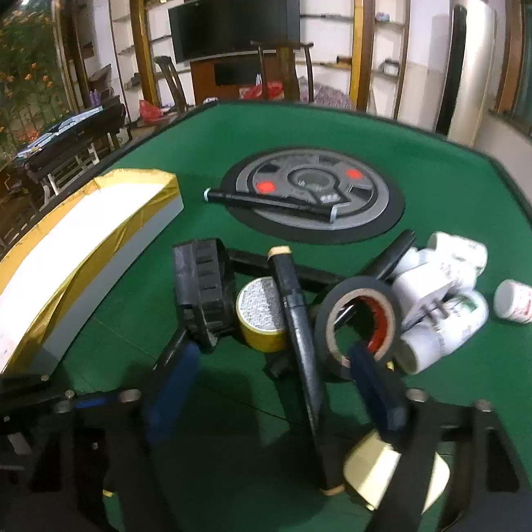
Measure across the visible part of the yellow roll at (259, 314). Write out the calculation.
Actual size ≈ 4.7 cm
Endpoints: (252, 280), (267, 352)
Size in the image = √((267 − 252)² + (352 − 280)²) = 74 px
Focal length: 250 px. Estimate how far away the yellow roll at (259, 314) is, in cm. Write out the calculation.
Distance from the camera = focal length × actual size ÷ size in the image = 250 × 4.7 ÷ 74 = 15.9 cm
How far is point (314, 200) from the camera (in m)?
0.270
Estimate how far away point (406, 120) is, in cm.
161.1
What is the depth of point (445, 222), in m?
0.253
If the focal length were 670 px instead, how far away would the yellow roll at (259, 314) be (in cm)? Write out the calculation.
Distance from the camera = focal length × actual size ÷ size in the image = 670 × 4.7 ÷ 74 = 42.6 cm
